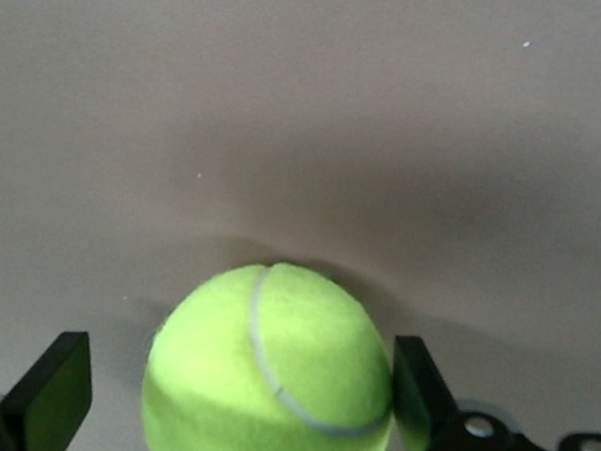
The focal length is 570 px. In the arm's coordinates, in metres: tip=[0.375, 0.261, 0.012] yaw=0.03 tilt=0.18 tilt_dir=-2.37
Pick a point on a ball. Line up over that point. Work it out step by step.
Ball: pixel (269, 378)
Spot straight below the gripper: (246, 352)
Error right in the picture ≈ 0.013 m
Error up in the picture ≈ 0.017 m (measured parallel to the ground, though from here the point appears below the landing spot)
Picture right, in the arm's axes = (cos(yaw), sin(yaw)) = (cos(0.03), sin(0.03)) = (1.000, 0.030)
Picture up, in the arm's axes = (-sin(yaw), cos(yaw)) = (-0.030, 1.000)
Move = error right * picture right + error up * picture up = 0.013 * (1.000, 0.030) + 0.017 * (-0.030, 1.000) = (0.012, 0.017) m
New position = tip + move = (0.375, 0.261) + (0.012, 0.017) = (0.387, 0.278) m
Distance to move = sqrt(0.012^2 + 0.017^2) = 0.021 m
Already lined up (within 0.02 m)? 0.021 >= 0.02, so no
